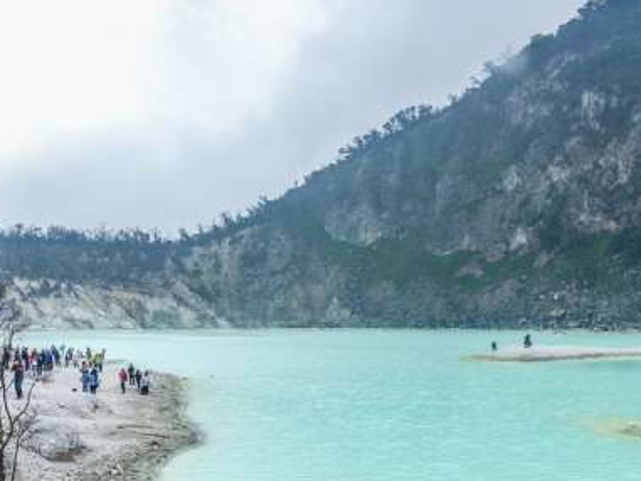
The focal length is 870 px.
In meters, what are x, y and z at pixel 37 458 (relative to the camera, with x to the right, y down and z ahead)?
(-10.36, 8.04, 33.17)

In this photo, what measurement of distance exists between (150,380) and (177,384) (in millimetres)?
2074

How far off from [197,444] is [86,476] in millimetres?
9597

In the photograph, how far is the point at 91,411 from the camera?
1806 inches

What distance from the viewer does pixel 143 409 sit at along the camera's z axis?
51287mm

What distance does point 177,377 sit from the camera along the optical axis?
2970 inches

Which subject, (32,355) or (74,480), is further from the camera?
(32,355)

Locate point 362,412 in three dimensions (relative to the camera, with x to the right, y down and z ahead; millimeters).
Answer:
(2557, 10366, 52241)

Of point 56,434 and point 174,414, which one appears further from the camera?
point 174,414

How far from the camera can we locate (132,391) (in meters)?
60.4

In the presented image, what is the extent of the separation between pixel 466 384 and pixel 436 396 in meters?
8.17

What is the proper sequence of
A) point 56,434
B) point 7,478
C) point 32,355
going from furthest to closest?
point 32,355
point 56,434
point 7,478

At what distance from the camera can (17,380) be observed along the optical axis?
1780 inches

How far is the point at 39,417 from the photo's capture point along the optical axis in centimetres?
3842

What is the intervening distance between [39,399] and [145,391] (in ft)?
45.4

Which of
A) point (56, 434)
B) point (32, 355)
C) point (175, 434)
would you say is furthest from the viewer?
point (32, 355)

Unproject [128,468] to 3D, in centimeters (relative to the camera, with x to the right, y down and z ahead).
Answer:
(-739, 885, 3459)

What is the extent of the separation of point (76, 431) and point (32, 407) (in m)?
4.09

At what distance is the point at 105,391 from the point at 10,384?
10.0 m

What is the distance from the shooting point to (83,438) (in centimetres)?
3829

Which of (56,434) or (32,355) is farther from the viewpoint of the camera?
(32,355)

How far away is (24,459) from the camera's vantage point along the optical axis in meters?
32.2

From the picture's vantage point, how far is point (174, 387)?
66.4 m
